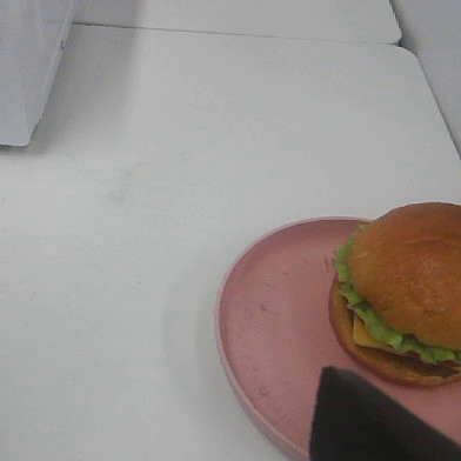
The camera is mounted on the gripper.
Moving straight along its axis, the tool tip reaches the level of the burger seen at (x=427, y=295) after 20.2 cm.
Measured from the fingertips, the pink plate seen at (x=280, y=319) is 31.1 cm away.
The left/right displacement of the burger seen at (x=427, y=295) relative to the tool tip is 16.1 cm right.
